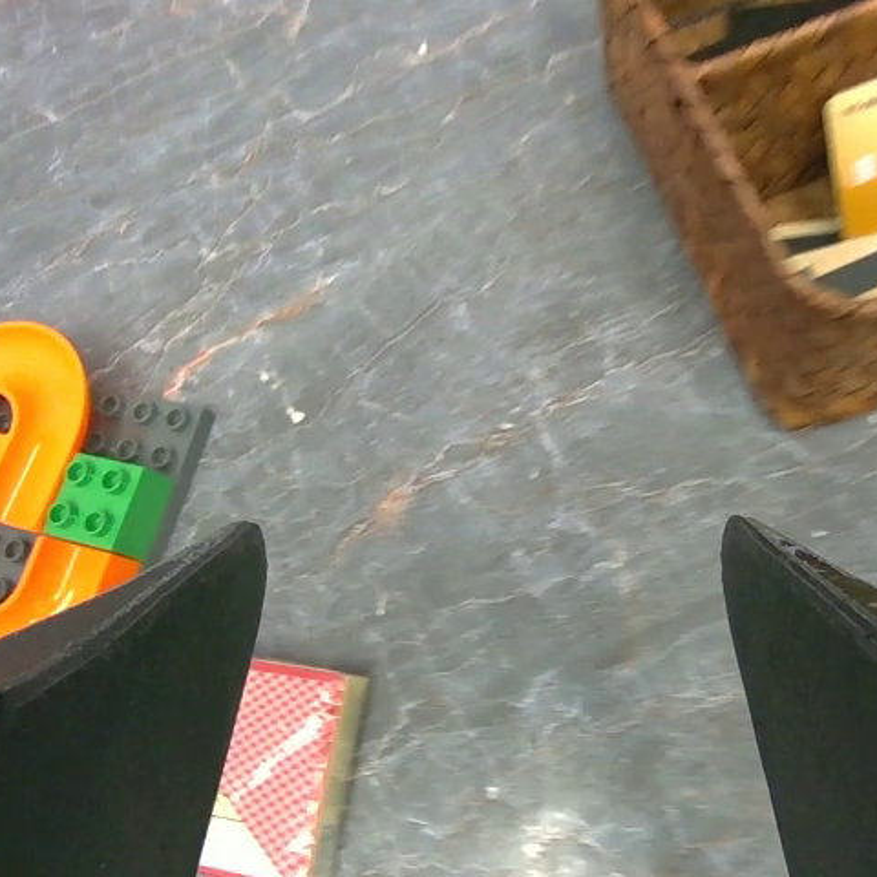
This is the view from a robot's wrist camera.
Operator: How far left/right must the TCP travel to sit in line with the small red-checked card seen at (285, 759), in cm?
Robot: It comes to 6.6 centimetres to the left.
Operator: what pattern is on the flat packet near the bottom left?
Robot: red and white checks
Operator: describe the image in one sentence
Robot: A wrist or gripper camera looks down past two dark fingers at a grey veined surface with a woven basket holding a yellow card-like item, an orange and green toy brick piece, and a red-checked packet.
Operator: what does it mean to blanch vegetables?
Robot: boil briefly, then cool in ice water
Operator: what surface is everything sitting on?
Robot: a grey marble-look surface with veins
